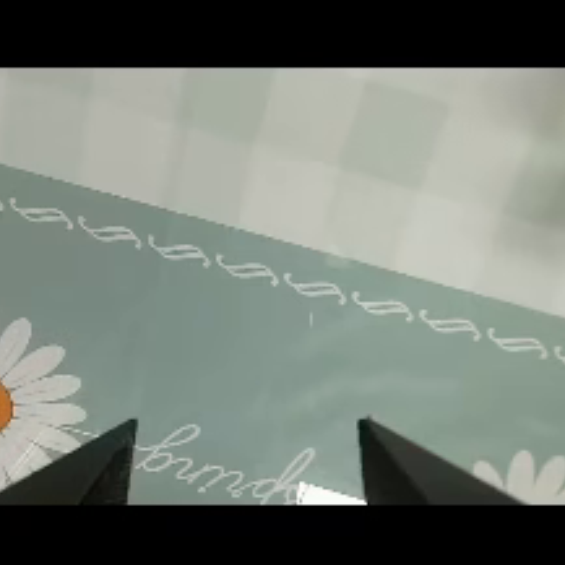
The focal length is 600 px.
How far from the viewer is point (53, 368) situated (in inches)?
12.93

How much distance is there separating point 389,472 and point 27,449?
0.254m

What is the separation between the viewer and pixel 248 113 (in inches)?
11.46

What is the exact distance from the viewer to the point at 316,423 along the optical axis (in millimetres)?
334

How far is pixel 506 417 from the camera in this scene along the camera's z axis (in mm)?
335

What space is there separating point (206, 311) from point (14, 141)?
0.129 m

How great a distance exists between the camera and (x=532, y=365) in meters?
0.327

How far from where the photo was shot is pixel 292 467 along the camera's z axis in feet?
1.115

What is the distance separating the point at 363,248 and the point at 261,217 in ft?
0.178

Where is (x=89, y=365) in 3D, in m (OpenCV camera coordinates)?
(-0.108, 0.047, 0.327)

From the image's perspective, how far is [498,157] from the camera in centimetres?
29.7

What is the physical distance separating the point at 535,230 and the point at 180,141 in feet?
0.592

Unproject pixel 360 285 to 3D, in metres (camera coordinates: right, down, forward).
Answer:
(0.040, 0.002, 0.314)

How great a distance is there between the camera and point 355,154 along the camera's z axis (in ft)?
0.973

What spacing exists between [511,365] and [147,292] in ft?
0.653

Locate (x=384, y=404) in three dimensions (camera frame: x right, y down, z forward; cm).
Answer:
(5.6, 6.8, 33.1)

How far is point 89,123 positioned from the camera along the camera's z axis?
0.292 metres

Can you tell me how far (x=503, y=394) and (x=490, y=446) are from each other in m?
0.033
